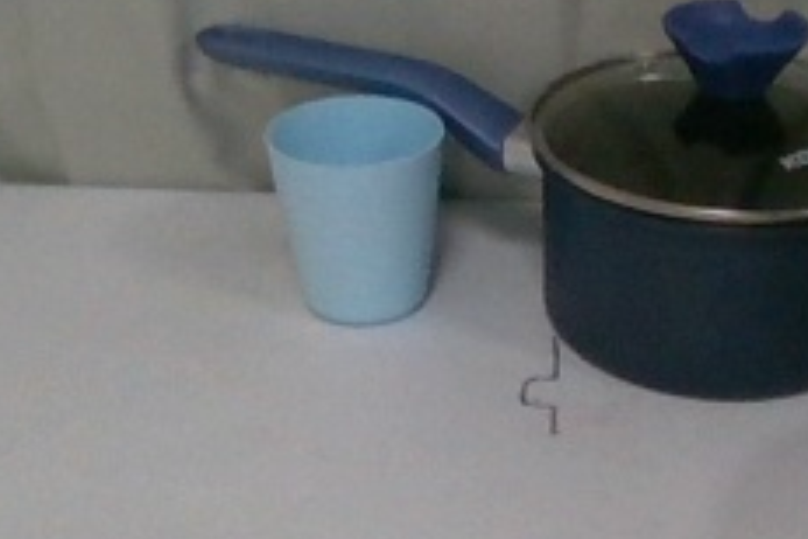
1. Across the image, toward the pot at (729, 309), which way does the light blue cup need to go? Left or right?
A) right
B) left
A
2. Does the width of the light blue cup fall short of 9 centimeters?
A) No
B) Yes
B
3. Which direction in the image, down or up, should the pot at (729, 309) be moved toward the light blue cup?
A) down
B) up
B
